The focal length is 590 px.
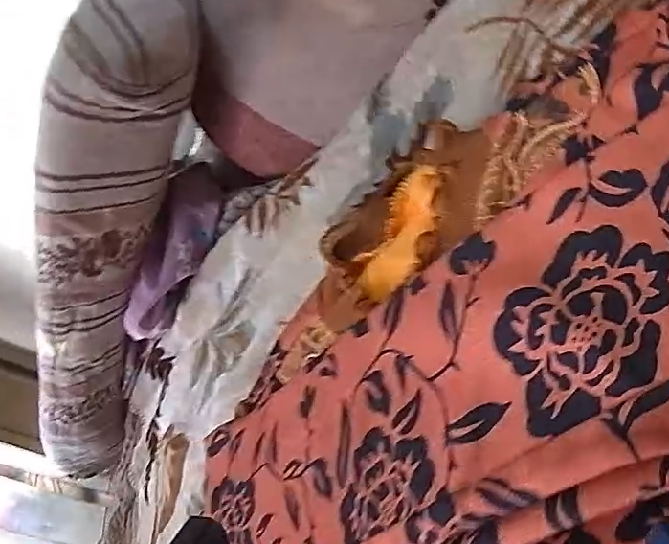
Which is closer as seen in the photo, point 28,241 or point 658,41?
point 658,41

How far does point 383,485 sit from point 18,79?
0.924 m

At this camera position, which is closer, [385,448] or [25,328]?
[385,448]

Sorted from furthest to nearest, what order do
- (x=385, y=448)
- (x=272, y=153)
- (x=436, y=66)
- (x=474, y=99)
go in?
(x=272, y=153)
(x=436, y=66)
(x=474, y=99)
(x=385, y=448)

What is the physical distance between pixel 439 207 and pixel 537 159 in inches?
2.65

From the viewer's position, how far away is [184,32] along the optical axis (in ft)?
1.689

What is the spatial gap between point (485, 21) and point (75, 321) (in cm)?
52.6

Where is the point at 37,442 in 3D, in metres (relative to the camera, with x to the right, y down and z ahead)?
(-0.676, 0.347, 1.157)

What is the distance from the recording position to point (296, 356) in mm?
408

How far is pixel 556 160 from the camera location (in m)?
0.239

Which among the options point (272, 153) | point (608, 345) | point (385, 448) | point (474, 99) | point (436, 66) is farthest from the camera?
point (272, 153)

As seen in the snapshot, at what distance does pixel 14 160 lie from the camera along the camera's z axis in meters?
0.978

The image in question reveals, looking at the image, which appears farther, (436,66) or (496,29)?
(436,66)

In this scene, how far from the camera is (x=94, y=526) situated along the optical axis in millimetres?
1127

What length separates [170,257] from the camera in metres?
0.653

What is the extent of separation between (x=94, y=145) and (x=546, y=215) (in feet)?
1.363

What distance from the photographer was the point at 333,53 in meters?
0.522

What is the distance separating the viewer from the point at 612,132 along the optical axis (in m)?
0.214

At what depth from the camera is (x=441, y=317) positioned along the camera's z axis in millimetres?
261

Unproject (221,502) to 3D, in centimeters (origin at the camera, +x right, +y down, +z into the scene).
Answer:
(-8.6, 16.2, 39.7)

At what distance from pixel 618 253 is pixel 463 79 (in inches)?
8.64

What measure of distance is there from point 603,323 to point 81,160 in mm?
467

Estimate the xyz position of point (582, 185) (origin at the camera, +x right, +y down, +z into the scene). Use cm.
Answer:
(9.5, -3.6, 21.4)
